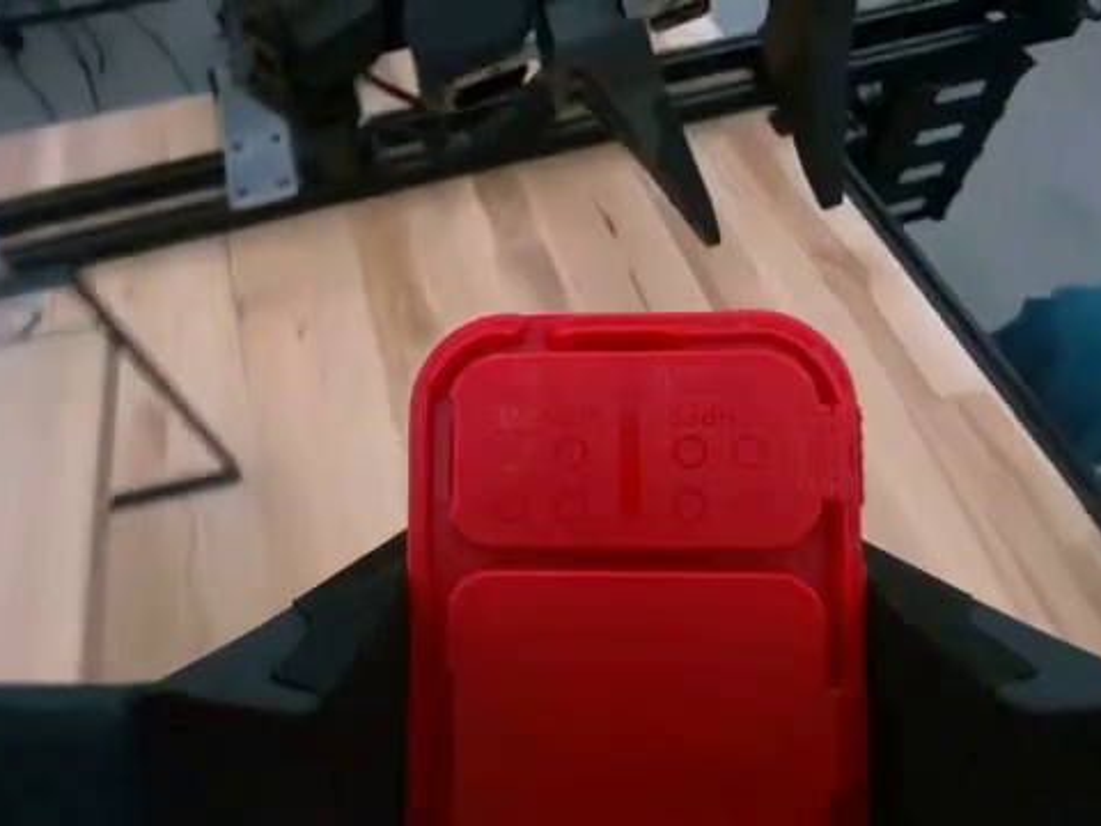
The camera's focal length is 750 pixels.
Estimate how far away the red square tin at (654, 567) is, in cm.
8.1
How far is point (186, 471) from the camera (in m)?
0.45
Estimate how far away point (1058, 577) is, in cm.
39.7
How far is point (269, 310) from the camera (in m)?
0.53
